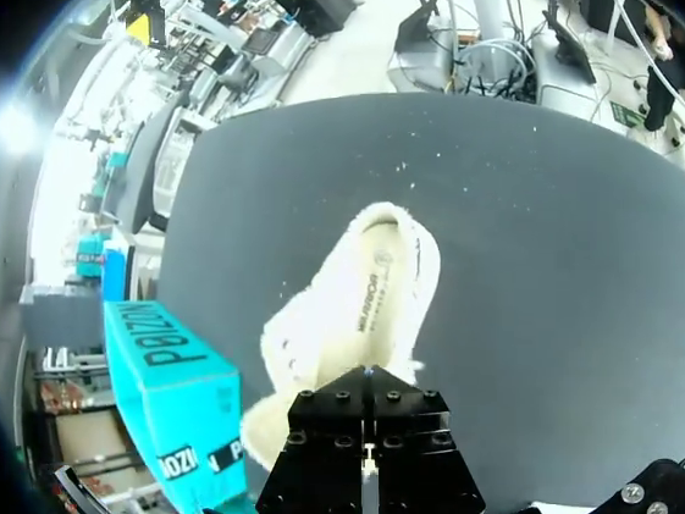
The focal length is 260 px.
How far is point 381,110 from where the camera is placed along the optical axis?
26.1 cm

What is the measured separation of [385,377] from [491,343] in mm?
136

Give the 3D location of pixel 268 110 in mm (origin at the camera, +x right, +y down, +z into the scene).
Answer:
(-131, -250, 378)

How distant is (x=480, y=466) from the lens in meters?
0.158

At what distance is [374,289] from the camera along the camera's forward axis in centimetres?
21.1

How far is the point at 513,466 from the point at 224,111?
8.558 ft

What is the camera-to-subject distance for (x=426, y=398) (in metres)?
0.075

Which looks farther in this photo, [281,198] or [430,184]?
[281,198]

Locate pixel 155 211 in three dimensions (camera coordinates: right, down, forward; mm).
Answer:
(-867, -224, 952)

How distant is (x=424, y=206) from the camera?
22.3cm

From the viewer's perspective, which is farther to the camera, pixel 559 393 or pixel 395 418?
pixel 559 393

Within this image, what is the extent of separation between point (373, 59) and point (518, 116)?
148.3 centimetres

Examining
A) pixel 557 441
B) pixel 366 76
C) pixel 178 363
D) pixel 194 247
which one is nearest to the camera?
pixel 557 441

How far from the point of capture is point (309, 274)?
27.8 cm

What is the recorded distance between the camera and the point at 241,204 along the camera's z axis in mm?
363

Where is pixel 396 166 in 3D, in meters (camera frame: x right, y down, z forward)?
(0.052, -0.090, 0.242)

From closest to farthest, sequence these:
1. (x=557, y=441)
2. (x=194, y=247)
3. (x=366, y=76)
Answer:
(x=557, y=441)
(x=194, y=247)
(x=366, y=76)

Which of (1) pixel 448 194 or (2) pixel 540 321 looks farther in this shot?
(1) pixel 448 194

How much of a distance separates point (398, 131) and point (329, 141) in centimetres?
8.8

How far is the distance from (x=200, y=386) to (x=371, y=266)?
0.877 feet

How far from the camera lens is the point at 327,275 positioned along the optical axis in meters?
0.193

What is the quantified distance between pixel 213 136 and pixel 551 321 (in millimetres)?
645

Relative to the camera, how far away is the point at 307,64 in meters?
1.518
